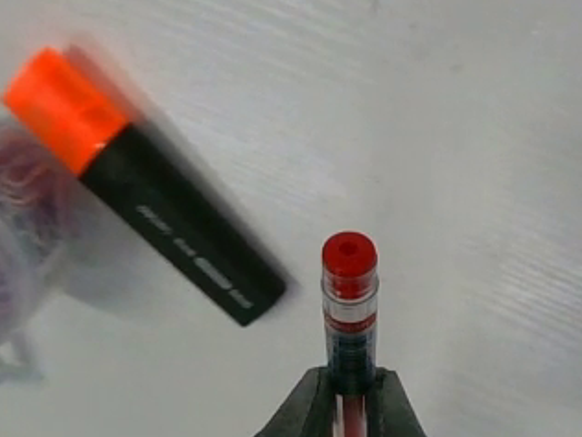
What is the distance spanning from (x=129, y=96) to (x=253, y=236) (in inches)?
2.30

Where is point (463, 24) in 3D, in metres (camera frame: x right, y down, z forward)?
(0.047, -0.052, 0.197)

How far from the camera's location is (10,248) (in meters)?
0.219

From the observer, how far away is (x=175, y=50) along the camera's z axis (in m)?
0.229

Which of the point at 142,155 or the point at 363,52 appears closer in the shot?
the point at 363,52

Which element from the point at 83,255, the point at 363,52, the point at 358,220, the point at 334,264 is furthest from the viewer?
the point at 83,255

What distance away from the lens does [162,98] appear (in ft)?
0.777

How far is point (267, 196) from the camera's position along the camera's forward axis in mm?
238

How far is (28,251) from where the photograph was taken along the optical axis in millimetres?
225

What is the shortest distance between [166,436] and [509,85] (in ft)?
0.641

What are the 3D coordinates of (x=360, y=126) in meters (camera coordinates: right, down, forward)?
(0.021, -0.027, 0.218)

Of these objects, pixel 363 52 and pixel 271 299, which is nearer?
pixel 363 52

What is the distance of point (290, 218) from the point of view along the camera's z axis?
0.238m

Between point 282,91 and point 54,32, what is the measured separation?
7.5cm

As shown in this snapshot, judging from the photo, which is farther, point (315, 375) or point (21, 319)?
point (21, 319)

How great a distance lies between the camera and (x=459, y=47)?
0.200m

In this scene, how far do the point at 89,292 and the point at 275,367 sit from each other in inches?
2.97

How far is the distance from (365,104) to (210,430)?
0.149m

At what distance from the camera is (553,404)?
232 mm

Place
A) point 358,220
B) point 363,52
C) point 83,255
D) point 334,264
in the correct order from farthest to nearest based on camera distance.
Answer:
point 83,255 → point 358,220 → point 363,52 → point 334,264

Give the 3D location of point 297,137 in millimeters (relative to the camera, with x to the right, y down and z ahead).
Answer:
(2, -24, 227)

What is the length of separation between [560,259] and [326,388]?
116 mm

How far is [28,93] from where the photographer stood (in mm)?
234
